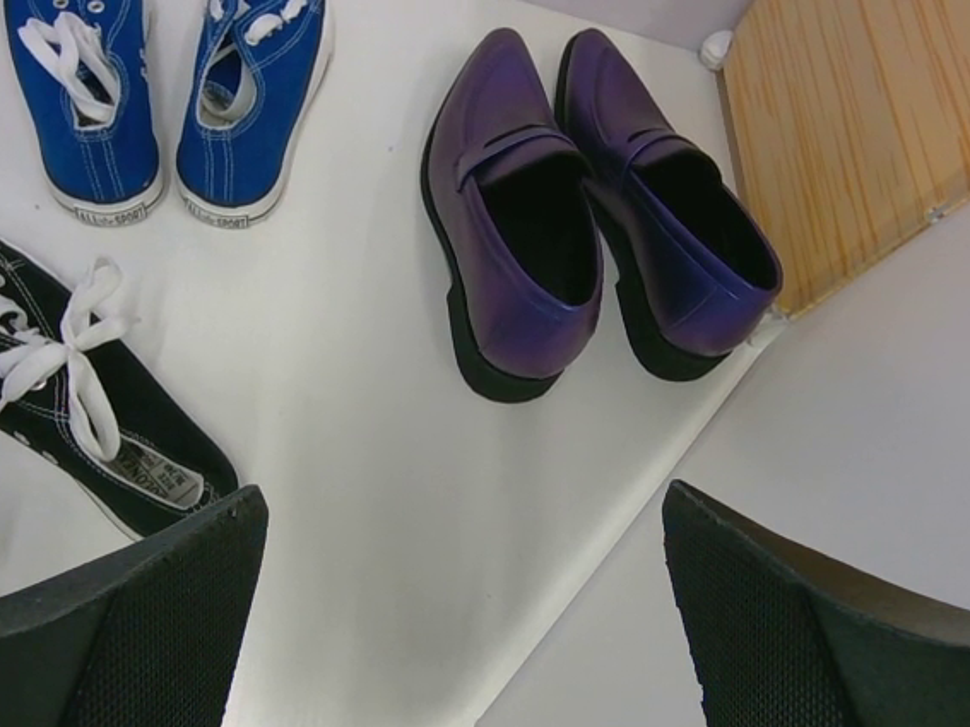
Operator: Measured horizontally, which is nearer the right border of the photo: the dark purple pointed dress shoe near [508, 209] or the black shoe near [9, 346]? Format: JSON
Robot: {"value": "the dark purple pointed dress shoe"}
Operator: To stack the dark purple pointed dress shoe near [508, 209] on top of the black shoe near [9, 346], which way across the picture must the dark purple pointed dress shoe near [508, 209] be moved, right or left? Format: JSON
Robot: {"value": "left"}
